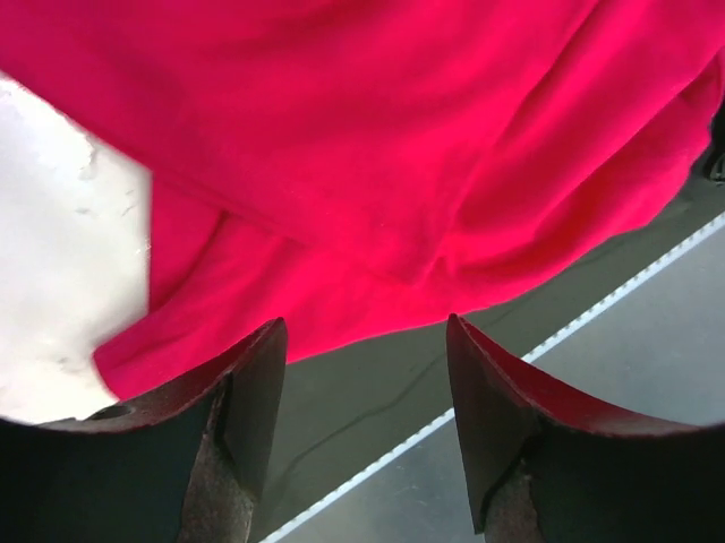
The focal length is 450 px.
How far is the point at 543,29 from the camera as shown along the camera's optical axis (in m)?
0.196

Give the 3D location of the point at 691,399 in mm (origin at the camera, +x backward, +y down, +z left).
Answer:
(-436, 126, -321)

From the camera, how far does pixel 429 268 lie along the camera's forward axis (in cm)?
21.9

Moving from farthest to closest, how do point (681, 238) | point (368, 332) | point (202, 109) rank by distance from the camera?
1. point (681, 238)
2. point (368, 332)
3. point (202, 109)

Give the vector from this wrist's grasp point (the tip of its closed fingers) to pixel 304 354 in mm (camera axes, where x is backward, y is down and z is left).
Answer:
(-67, 21, 30)

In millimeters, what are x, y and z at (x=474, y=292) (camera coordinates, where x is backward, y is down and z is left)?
(-237, 10, -56)

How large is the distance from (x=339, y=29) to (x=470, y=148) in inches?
3.14

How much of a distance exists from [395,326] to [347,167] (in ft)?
0.283

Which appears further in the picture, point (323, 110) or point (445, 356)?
point (445, 356)

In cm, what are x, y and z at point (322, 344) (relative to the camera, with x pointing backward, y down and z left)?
(-21.8, 3.5, 2.3)

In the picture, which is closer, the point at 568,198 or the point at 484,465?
the point at 484,465

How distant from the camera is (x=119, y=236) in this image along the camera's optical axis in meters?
0.173

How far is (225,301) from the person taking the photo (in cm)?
19.5

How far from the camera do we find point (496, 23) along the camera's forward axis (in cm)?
19.0

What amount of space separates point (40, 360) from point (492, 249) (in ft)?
0.697

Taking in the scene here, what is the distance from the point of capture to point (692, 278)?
35.6 cm

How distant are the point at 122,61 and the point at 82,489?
0.147 meters

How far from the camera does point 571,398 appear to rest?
80 millimetres

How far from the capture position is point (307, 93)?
17.4 cm

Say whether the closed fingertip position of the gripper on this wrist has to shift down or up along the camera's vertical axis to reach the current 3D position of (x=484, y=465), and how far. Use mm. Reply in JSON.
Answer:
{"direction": "down", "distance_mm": 25}

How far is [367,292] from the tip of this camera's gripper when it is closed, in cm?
7.3

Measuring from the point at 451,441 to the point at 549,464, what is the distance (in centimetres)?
27.7

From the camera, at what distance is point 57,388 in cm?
19.0

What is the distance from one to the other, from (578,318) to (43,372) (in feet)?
1.034

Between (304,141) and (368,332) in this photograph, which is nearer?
(304,141)

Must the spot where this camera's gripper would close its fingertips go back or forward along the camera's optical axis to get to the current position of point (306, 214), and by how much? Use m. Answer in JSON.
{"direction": "forward", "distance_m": 0.043}

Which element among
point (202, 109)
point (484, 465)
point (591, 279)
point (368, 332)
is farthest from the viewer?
point (591, 279)
